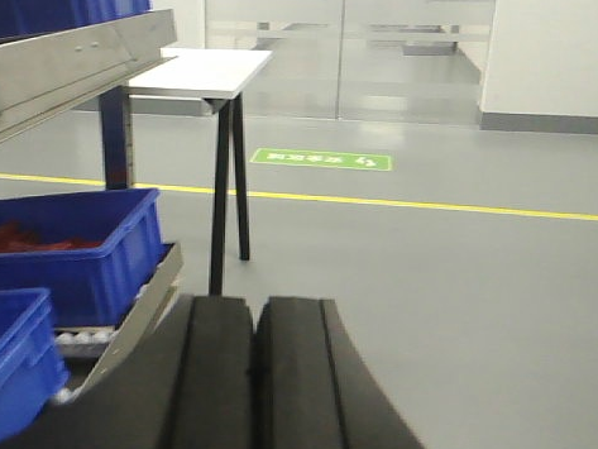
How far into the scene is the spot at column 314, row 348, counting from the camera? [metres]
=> 0.10 m
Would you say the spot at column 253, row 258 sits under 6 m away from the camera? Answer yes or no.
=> Yes
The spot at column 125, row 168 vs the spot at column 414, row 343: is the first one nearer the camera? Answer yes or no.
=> Yes
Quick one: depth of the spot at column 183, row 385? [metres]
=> 0.09 m
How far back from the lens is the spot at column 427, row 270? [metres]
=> 2.70 m
